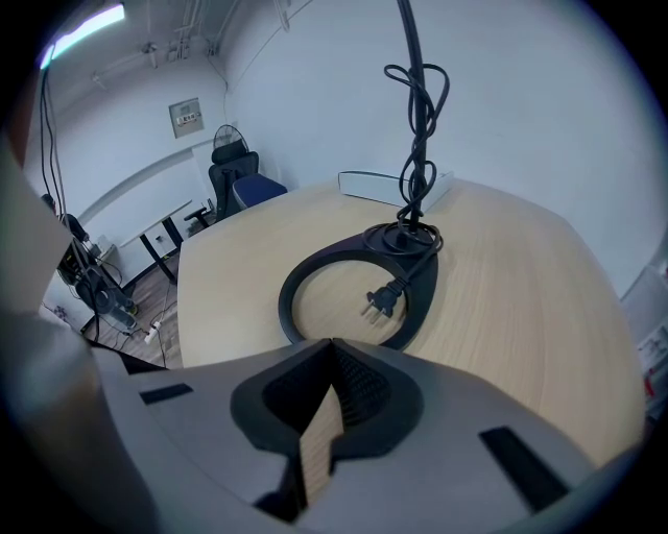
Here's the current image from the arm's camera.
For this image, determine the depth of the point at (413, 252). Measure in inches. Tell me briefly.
Looks like 6.6 in.

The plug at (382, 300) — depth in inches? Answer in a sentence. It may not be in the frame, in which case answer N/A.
Its depth is about 5.5 in.

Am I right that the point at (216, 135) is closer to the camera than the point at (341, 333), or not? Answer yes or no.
No.

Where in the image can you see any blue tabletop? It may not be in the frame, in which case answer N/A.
N/A

